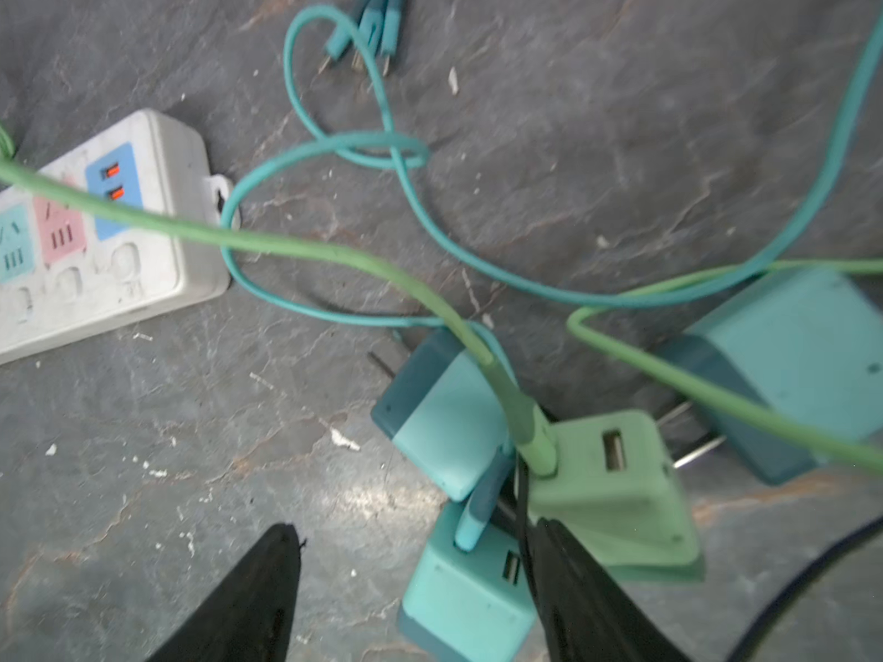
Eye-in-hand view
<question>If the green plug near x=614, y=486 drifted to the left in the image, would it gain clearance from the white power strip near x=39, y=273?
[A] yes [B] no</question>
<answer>[B] no</answer>
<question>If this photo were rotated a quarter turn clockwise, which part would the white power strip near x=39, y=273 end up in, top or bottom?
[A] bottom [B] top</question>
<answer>[B] top</answer>
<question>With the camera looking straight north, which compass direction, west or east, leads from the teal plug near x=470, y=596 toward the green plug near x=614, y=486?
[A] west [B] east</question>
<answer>[B] east</answer>
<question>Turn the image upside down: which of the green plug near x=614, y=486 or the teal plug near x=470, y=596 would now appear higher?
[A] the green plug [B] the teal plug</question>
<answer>[B] the teal plug</answer>
